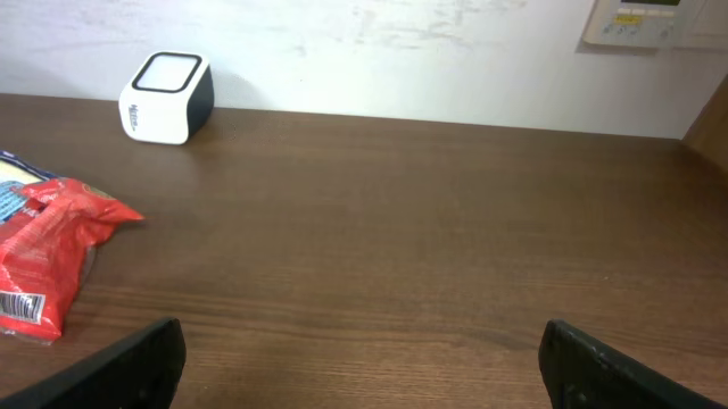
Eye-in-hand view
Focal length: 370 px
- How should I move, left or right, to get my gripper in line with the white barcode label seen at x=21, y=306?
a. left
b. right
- a.
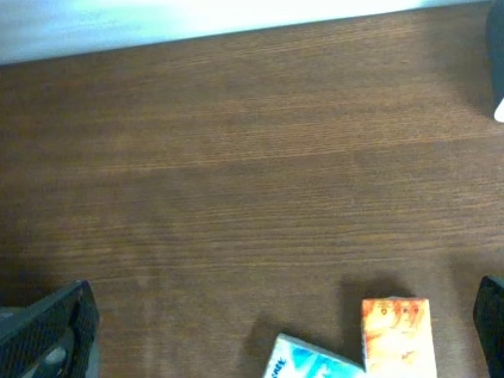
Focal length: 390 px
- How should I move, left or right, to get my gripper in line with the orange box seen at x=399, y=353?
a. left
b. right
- b.
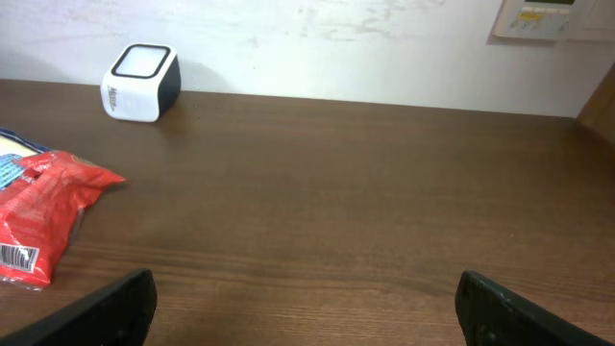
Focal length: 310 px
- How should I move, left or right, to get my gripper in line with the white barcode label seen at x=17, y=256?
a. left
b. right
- a.
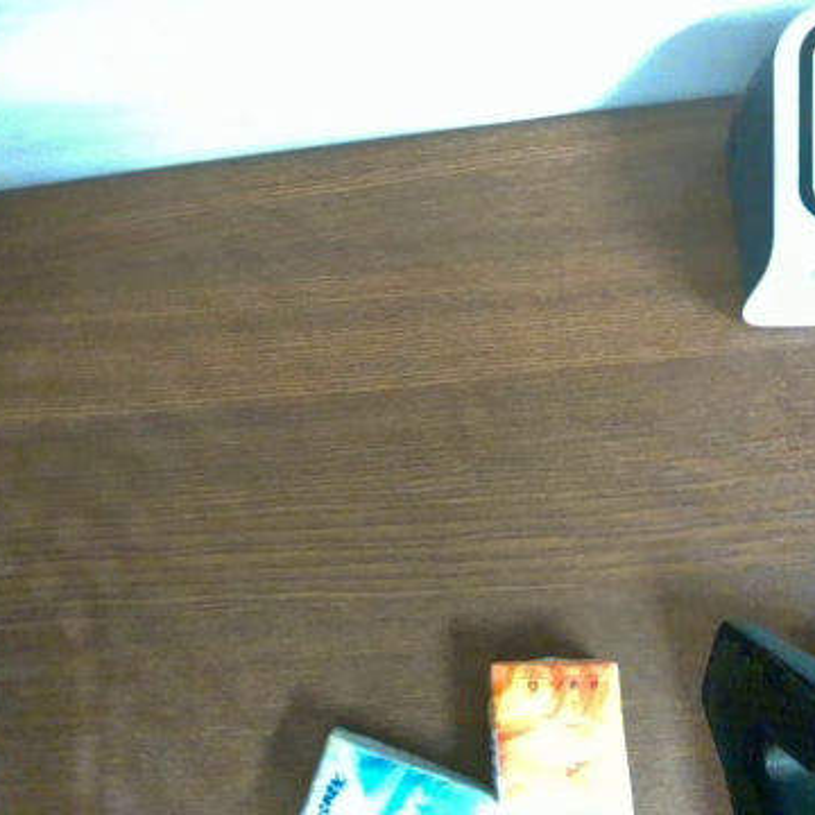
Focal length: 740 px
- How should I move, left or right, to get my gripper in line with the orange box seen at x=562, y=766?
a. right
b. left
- a.
